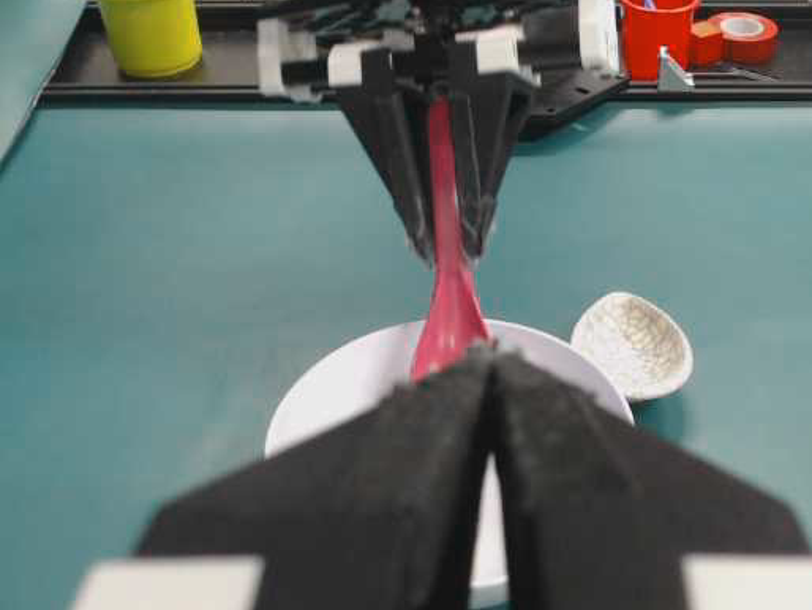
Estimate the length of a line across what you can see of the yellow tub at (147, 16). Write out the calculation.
Physical size ≈ 7.3 cm
Edge pixels: (105, 24), (198, 24)
Apparent size = 198 - 105 = 93 px
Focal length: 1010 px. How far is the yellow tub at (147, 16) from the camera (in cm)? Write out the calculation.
Depth = focal length * physical size / apparent size = 1010 * 7.3 / 93 = 79.3 cm
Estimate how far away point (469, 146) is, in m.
0.317
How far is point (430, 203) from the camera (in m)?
0.335
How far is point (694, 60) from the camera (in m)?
0.859
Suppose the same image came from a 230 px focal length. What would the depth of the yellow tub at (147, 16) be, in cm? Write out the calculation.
Depth = focal length * physical size / apparent size = 230 * 7.3 / 93 = 18.1 cm
